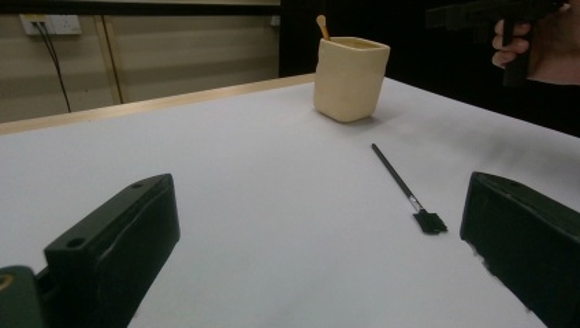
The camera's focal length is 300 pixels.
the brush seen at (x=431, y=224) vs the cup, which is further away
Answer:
The cup.
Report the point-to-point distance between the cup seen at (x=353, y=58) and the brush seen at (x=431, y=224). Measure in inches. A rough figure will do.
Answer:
9 inches.
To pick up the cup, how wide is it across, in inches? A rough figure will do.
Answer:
4 inches.
